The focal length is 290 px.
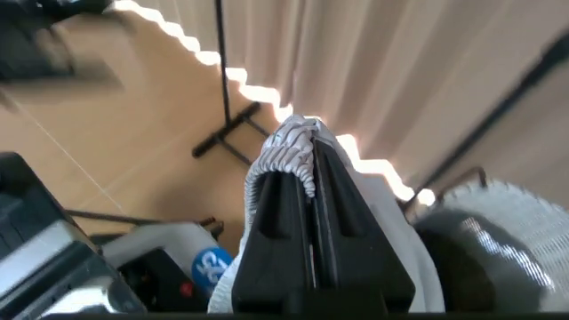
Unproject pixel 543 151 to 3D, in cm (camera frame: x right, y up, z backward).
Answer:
(71.6, 2.4, -78.5)

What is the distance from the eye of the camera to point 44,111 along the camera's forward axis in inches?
47.80

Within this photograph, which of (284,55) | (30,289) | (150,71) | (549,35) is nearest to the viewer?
(30,289)

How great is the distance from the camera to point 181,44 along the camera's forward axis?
142.9 centimetres

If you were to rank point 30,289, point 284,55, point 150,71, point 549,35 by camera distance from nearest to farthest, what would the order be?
point 30,289 → point 549,35 → point 284,55 → point 150,71

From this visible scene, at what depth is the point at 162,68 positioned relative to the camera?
134.9 cm

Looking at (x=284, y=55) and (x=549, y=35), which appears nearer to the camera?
(x=549, y=35)

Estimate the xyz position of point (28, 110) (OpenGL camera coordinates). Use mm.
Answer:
(-1084, 212, -1219)

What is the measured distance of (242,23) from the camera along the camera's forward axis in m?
1.066

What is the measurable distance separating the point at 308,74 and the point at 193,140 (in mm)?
517

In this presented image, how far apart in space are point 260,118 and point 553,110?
3.039ft

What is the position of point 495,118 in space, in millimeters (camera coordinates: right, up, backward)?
(578, 113, -778)

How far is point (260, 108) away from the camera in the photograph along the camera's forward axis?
1.257 meters

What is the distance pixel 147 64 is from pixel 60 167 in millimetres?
587

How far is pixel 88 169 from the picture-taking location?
108.3 cm

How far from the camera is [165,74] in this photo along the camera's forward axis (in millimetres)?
1333

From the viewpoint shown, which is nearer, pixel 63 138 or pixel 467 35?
pixel 467 35

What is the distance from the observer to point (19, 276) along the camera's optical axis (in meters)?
0.437

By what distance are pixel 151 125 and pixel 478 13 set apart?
113.0 centimetres

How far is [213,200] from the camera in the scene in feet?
3.387

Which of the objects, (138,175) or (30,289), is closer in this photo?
(30,289)

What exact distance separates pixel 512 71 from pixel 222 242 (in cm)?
93.6

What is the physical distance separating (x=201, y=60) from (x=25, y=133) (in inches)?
30.88
